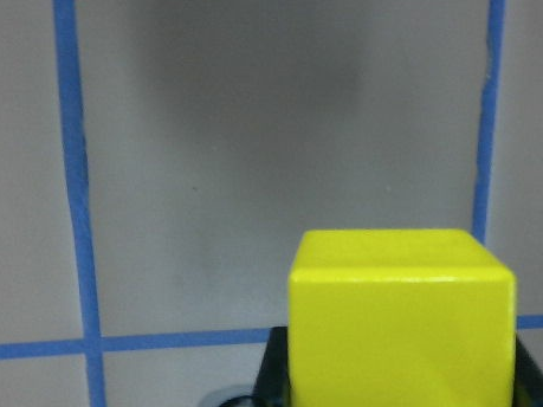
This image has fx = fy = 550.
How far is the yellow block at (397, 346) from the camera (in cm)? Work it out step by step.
Real span ≈ 5.2 cm
Edge pixels: (289, 346), (514, 346)
Span in the image = 514 - 289 = 225 px
Distance = focal length * real span / span in the image = 550 * 5.2 / 225 = 12.7 cm
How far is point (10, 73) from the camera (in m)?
0.292
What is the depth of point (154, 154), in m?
0.311
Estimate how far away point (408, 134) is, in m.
0.331
